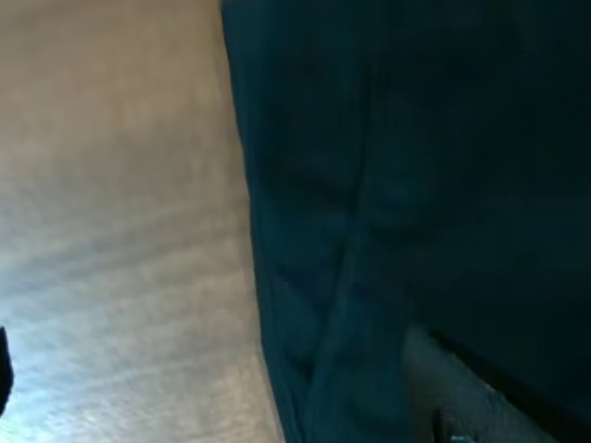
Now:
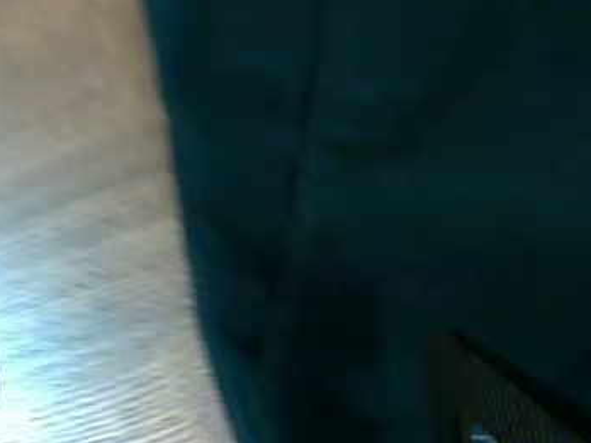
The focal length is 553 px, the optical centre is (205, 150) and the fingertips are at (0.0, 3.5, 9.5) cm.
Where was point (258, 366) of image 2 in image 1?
[311, 384]
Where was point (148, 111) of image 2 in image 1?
[234, 189]
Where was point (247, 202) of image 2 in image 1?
[306, 263]
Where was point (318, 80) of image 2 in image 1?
[364, 180]
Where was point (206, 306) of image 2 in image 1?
[268, 337]
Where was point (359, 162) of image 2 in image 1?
[392, 241]
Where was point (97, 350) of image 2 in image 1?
[182, 366]
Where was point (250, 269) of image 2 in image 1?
[308, 311]
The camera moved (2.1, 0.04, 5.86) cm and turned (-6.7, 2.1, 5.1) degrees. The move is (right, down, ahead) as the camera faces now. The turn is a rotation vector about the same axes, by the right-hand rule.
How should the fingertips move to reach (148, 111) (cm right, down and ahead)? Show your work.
In image 1: (234, 189)
Lens distortion: small
Without the rotation = (234, 189) rotated by (6.7, -2.1, -5.1) degrees = (214, 122)
Shift in x = 214 - 148 = 66 px
Pixels from centre = 214 - 205 = 9 px
Depth = (focal length * move right - pixels from centre * move ahead) / shift = (553 * 2.1 - 9 * 5.86) / 66 = (1161.3 - 52.74) / 66 = 1108.56 / 66 = 16.8 cm
Right of the camera = (x - centre x) * depth / focal length = (148 - 205) * 16.8 / 553 = -1.7 cm
Down from the camera = (y - centre y) * depth / focal length = (111 - 150) * 16.8 / 553 = -1.2 cm
Offset = (right, down, depth) - fingertips = (-1.7, -1.2, 16.8) - (0.0, 3.5, 9.5) = (-1.7, -4.7, 7.3) cm
Is that point where the fingertips would close? no
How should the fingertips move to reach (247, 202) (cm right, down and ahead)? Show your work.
In image 1: (306, 263)
Lens distortion: small
Without the rotation = (306, 263) rotated by (6.7, -2.1, -5.1) degrees = (290, 188)
Shift in x = 290 - 247 = 43 px
Pixels from centre = 290 - 205 = 85 px
Depth = (focal length * move right - pixels from centre * move ahead) / shift = (553 * 2.1 - 85 * 5.86) / 43 = (1161.3 - 498.1) / 43 = 663.2 / 43 = 15.4 cm
Right of the camera = (x - centre x) * depth / focal length = (247 - 205) * 15.4 / 553 = 1.2 cm
Down from the camera = (y - centre y) * depth / focal length = (202 - 150) * 15.4 / 553 = 1.4 cm
Offset = (right, down, depth) - fingertips = (1.2, 1.4, 15.4) - (0.0, 3.5, 9.5) = (1.2, -2.1, 5.9) cm
Is that point where the fingertips would close? no
